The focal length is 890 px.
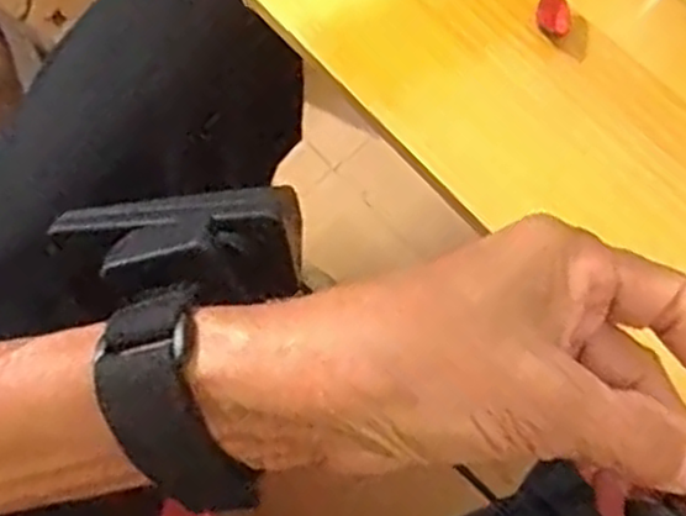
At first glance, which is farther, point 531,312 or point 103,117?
point 103,117

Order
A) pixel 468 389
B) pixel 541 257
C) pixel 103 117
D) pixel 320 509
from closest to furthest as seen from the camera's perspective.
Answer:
pixel 468 389, pixel 541 257, pixel 103 117, pixel 320 509

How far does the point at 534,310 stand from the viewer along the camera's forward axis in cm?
22.6

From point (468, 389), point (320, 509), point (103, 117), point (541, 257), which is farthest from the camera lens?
point (320, 509)

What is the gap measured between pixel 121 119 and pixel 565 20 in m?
0.22

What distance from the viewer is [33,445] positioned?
248mm

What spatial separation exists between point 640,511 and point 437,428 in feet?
0.22

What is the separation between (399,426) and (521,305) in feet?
0.14

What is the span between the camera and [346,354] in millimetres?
216

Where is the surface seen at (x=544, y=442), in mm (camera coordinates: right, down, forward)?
(49, 45, 216)

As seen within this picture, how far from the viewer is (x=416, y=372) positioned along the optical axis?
21.3 centimetres

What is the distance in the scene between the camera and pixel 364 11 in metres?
0.40

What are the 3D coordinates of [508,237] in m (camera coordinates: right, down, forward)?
(0.045, -0.006, 0.242)

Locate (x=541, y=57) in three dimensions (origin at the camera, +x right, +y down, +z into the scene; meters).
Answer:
(0.090, -0.091, 0.400)

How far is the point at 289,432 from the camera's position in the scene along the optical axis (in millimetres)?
231

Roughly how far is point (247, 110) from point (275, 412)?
260 mm

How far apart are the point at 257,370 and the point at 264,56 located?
254mm

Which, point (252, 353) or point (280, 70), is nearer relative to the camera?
point (252, 353)

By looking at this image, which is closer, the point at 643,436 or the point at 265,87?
the point at 643,436

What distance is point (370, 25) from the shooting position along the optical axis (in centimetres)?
40.6

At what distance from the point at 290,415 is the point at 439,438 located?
3.7 centimetres

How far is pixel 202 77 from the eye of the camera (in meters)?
0.44

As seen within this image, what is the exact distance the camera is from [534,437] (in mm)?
214
